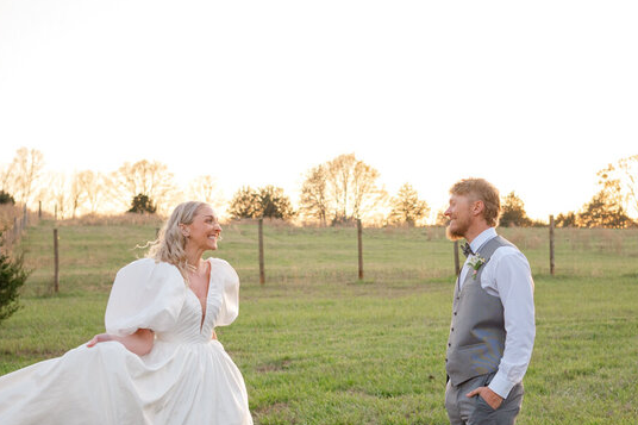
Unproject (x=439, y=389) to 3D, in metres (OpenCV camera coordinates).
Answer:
(1.49, 2.16, 8.96)

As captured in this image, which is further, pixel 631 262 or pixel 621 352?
pixel 631 262

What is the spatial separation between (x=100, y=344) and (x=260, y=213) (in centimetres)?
6481

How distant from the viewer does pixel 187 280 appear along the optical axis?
4.86 meters

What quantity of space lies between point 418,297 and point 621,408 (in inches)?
463

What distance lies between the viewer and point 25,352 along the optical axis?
13.0 meters

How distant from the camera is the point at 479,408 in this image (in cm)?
394

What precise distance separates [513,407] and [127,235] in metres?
41.2

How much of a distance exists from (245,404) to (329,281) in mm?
19572

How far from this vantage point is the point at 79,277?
25.5 metres

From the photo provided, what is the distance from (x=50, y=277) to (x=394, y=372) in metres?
18.5

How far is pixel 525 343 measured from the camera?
149 inches

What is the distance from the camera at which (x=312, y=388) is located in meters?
9.45

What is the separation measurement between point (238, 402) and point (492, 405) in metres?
1.59

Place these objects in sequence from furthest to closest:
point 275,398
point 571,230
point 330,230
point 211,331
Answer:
point 330,230
point 571,230
point 275,398
point 211,331

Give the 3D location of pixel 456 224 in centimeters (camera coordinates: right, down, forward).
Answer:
(81, 7, 428)

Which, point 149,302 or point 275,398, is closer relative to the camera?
point 149,302

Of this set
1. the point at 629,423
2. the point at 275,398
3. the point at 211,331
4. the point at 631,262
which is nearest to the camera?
the point at 211,331

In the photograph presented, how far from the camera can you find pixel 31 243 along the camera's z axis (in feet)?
129

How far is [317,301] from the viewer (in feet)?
62.6

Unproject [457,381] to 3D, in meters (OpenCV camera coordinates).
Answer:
(0.78, 0.95, 4.10)

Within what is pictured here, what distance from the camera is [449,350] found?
411 centimetres

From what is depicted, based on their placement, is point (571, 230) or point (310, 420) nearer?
point (310, 420)
